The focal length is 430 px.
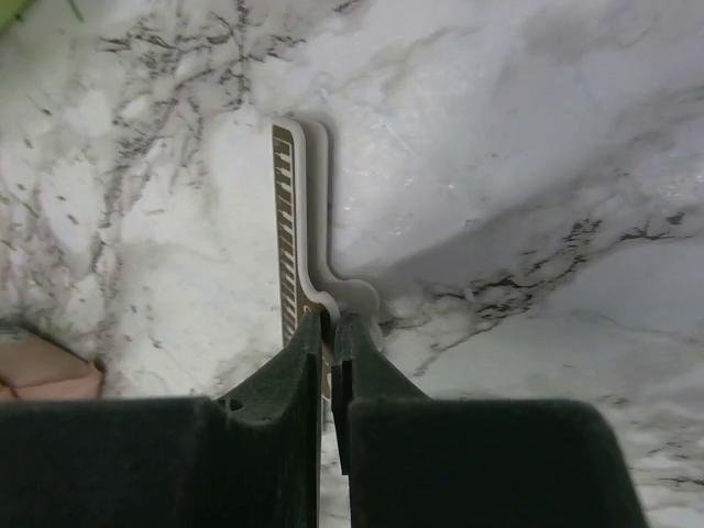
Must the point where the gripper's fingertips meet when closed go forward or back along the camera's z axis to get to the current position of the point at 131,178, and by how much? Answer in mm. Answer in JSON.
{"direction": "forward", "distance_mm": 48}

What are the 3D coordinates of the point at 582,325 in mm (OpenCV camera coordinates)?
(70, 18, 132)

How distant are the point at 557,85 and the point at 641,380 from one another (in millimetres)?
91

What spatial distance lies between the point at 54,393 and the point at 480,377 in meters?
0.272

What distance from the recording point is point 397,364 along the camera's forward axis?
171 millimetres

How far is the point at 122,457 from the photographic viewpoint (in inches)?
1.23

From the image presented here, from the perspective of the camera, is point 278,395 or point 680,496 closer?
point 278,395

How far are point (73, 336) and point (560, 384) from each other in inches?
11.74

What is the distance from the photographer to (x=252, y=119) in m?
0.154

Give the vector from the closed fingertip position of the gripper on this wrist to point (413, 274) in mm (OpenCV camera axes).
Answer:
(27, -15, 2)

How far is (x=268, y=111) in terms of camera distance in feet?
0.491

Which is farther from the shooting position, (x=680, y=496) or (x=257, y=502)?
(x=680, y=496)

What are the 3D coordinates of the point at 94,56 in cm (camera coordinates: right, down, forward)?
(-10.7, -8.6, 17.6)

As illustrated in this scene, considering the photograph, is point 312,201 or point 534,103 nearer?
point 534,103

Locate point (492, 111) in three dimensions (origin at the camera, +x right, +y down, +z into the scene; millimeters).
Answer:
(38, -42, 118)

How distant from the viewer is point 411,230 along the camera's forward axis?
144 millimetres

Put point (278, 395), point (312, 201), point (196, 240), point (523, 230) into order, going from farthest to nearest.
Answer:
point (196, 240)
point (312, 201)
point (523, 230)
point (278, 395)

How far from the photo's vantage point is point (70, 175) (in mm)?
216

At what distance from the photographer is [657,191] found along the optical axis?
4.29 inches

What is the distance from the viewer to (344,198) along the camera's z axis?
15.1 centimetres

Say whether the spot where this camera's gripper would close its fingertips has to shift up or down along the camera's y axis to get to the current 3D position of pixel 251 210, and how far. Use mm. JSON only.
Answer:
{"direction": "up", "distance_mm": 40}

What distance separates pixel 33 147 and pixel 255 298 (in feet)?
0.480

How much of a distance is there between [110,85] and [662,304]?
21.5 cm

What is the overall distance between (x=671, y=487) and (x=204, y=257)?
19.7 cm

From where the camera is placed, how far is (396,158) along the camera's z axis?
5.37 inches

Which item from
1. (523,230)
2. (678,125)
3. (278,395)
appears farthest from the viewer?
(523,230)

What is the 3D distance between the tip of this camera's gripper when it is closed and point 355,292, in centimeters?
1.7
